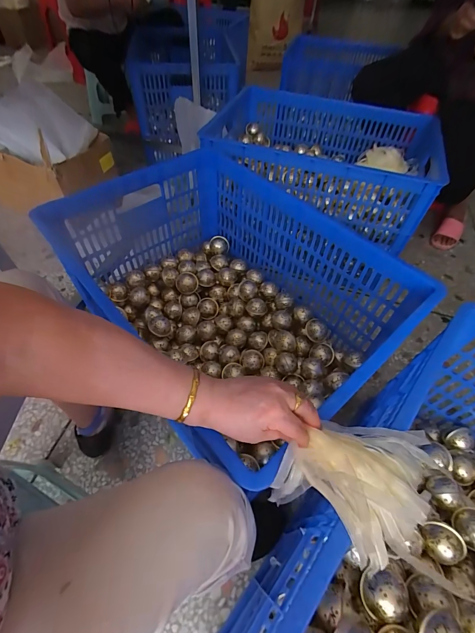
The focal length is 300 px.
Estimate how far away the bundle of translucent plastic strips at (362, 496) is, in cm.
33.5
